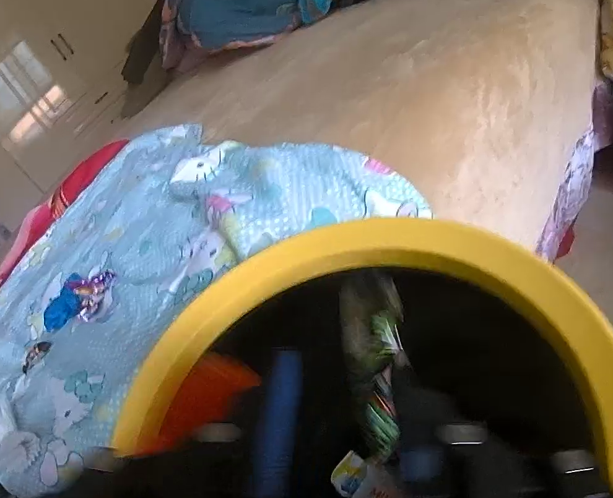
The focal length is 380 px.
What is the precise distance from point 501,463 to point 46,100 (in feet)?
10.245

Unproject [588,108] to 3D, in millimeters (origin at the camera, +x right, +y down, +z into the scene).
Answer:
(499, -264, 511)

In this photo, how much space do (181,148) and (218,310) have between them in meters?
0.366

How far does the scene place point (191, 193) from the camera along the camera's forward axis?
1.232 feet

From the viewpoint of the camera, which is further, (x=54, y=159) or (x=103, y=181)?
(x=54, y=159)

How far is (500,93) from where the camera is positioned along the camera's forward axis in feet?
1.218

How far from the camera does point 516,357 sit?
152 mm

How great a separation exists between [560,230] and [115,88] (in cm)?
299.0

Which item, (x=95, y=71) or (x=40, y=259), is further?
(x=95, y=71)

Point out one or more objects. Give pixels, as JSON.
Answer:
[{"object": "green wrapper", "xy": [373, 350]}]

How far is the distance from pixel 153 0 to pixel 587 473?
3.368m

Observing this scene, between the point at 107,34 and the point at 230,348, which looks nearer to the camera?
the point at 230,348

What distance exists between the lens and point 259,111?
1.851ft

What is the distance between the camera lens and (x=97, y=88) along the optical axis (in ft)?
7.874

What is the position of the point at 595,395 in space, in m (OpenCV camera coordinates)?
(0.106, 0.053, 0.102)

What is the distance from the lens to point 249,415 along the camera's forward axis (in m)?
0.086

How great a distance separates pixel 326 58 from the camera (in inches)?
23.77

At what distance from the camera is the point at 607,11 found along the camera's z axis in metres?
0.438
